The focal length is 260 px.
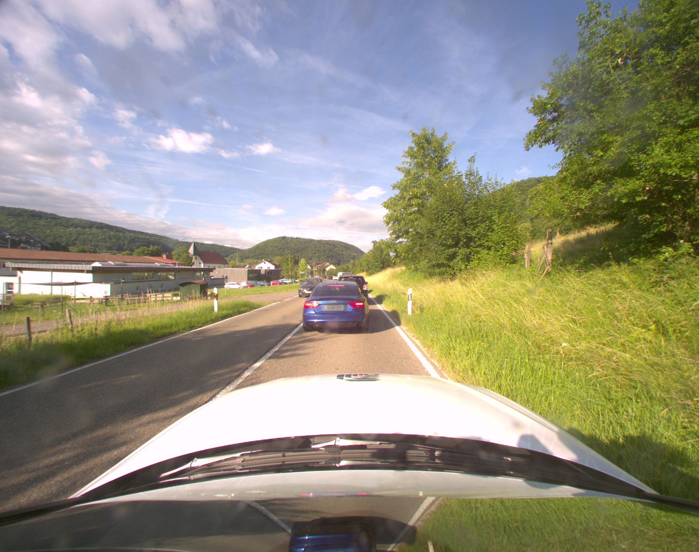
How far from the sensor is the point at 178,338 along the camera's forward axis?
257 inches

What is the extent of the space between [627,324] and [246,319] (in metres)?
9.89

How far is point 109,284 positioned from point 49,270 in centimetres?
1024

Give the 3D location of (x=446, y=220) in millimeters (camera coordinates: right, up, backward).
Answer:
(5772, 3309, -16326)

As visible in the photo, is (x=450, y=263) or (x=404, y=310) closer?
(x=404, y=310)

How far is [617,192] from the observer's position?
5063 millimetres

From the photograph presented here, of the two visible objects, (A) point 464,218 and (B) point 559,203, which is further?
(A) point 464,218

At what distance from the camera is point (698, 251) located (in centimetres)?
580

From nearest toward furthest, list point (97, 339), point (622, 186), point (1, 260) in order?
1. point (622, 186)
2. point (97, 339)
3. point (1, 260)

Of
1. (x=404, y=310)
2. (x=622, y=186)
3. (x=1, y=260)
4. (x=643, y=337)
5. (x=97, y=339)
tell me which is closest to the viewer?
(x=643, y=337)

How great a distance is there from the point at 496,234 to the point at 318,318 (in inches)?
547

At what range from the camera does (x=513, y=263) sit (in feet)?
50.0

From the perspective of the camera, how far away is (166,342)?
6.08 m

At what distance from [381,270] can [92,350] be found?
176ft

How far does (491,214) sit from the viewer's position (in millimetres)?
16553

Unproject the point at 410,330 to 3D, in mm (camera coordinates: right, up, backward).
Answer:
(1566, -1528, -7283)

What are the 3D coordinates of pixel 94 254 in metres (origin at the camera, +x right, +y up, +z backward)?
(-66.08, 5.00, -66.47)

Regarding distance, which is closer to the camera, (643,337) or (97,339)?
(643,337)

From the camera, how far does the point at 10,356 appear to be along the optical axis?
4047 millimetres

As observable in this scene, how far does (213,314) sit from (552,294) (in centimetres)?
1068

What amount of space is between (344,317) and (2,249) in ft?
260

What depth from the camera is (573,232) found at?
15427mm

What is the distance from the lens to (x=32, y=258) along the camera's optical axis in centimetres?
4856
